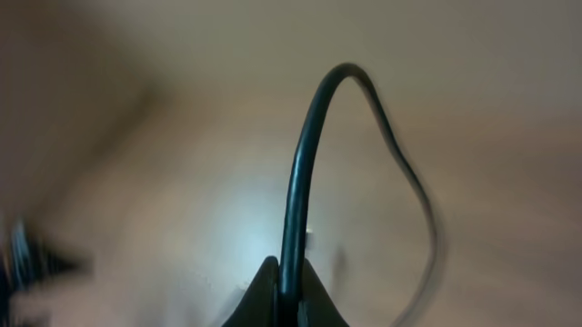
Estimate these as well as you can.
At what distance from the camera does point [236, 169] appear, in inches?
About 20.4 in from the camera.

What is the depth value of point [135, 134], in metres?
About 0.687 m.

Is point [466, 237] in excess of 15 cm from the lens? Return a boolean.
true

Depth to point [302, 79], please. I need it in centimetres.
59.3 cm.

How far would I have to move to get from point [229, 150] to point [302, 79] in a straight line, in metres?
The distance is about 0.204 m.

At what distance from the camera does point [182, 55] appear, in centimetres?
About 74.5 cm.

